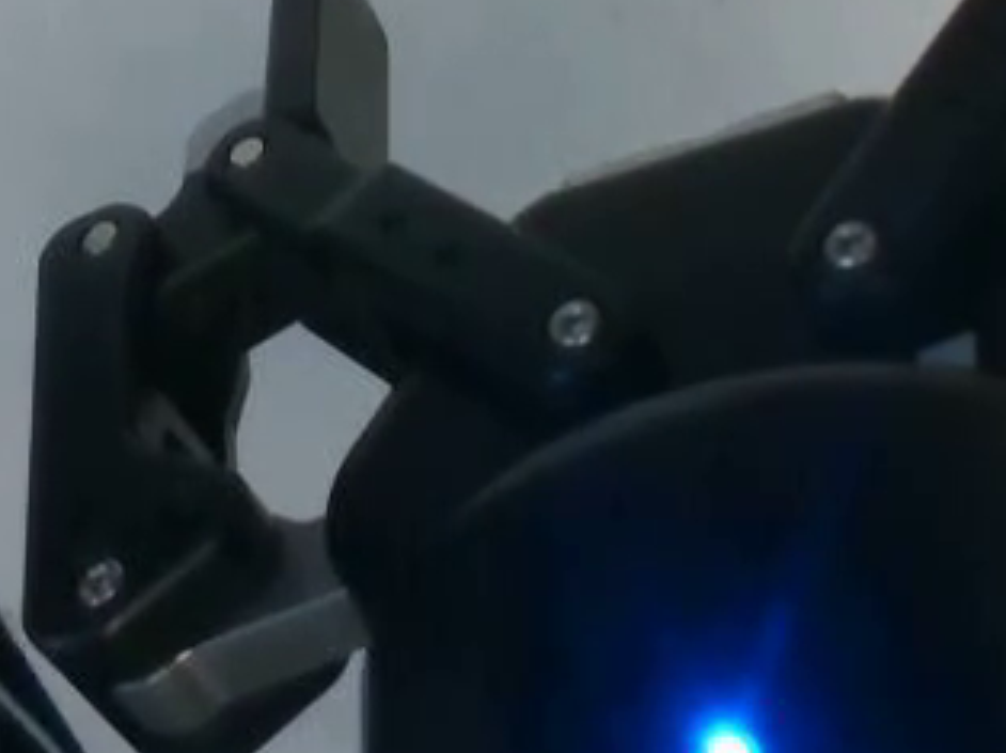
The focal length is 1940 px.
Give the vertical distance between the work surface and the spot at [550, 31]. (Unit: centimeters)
0.0 centimetres.

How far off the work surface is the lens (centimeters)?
39.0 centimetres.

